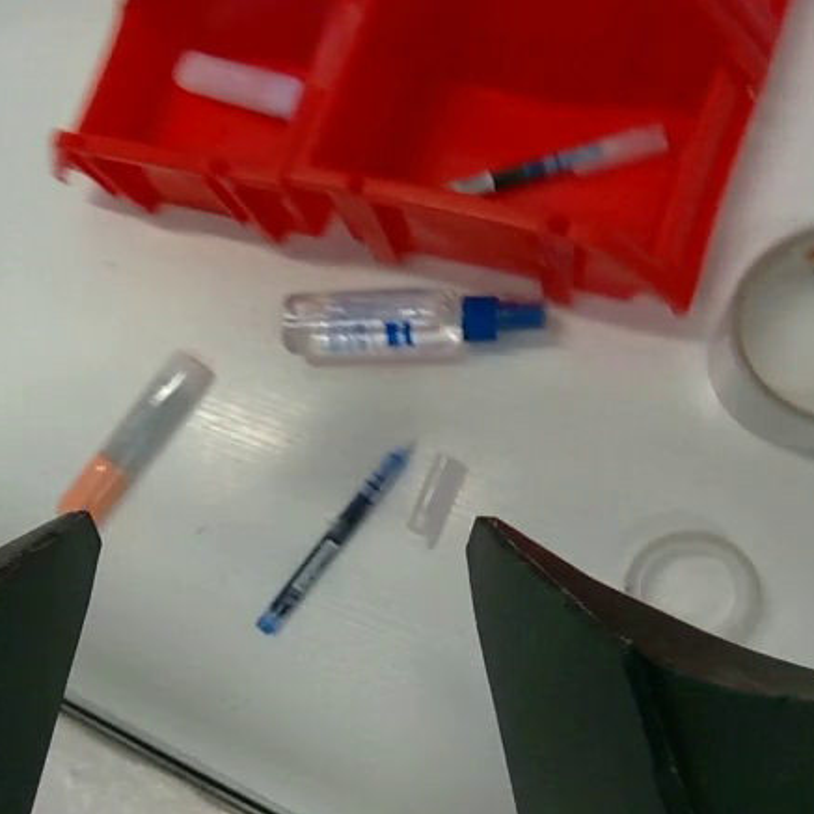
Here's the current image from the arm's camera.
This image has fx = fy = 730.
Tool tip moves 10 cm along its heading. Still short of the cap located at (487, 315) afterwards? Yep.
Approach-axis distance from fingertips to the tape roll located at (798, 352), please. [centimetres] About 15.4 cm along the axis.
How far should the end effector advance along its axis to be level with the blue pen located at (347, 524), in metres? Around 0.121 m forward.
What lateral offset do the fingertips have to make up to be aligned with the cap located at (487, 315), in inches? 3.5 in to the right to line up with the cap located at (487, 315).
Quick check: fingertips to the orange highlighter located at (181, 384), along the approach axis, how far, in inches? The orange highlighter located at (181, 384): 8.1 in.
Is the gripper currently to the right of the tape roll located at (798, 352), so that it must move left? Nope.
